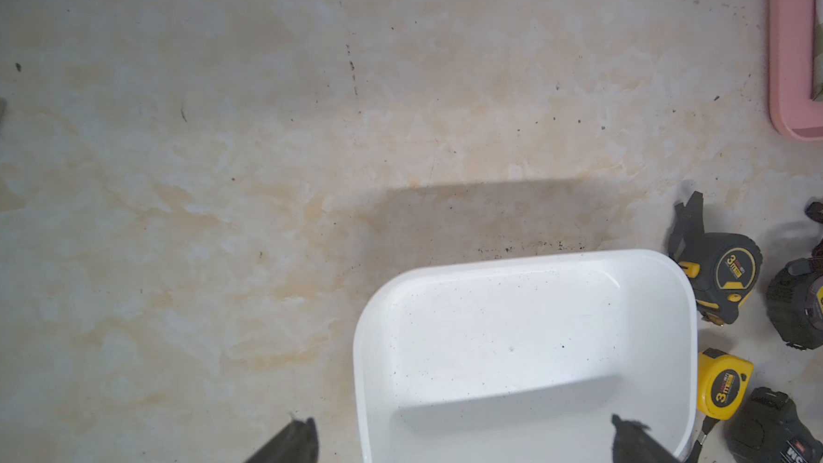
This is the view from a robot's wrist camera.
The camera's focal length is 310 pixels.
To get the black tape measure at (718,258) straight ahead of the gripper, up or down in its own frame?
down

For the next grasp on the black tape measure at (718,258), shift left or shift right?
right

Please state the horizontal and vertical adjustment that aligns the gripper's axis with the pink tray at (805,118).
0.328 m right and 0.063 m up

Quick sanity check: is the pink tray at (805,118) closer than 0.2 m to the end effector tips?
no

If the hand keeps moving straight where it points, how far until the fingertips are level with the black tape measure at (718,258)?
0.169 m

